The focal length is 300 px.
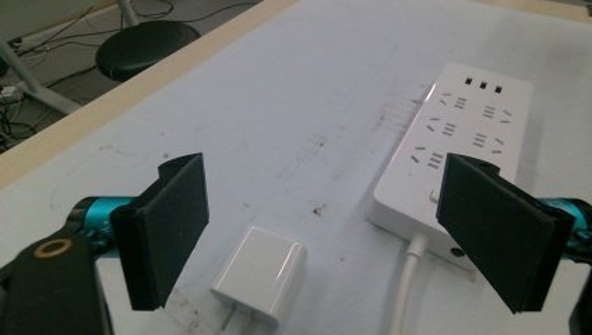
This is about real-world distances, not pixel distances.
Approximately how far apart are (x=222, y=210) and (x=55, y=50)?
99.28 inches

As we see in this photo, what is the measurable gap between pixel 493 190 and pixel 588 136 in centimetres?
32.3

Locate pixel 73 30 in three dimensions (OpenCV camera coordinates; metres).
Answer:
(-1.669, -1.030, 2.258)

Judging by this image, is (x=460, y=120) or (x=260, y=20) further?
(x=260, y=20)

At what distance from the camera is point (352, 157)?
0.932ft

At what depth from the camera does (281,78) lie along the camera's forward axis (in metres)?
0.38

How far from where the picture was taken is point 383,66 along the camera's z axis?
390mm

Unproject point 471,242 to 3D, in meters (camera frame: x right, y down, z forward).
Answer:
(0.052, 0.022, 0.088)

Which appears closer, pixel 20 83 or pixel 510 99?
pixel 510 99

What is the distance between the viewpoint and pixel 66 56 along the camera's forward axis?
1.99 meters

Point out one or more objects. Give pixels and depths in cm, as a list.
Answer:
- strip (458, 145): 24.8 cm
- adapter (259, 272): 18.7 cm

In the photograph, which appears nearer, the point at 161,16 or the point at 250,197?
the point at 250,197

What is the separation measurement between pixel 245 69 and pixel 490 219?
364mm

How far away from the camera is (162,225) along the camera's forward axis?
7.4cm

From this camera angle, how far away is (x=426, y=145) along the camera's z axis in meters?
0.25

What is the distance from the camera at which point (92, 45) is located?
2.08 m

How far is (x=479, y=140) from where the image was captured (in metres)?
0.25

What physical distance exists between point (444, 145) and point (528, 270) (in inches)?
7.77
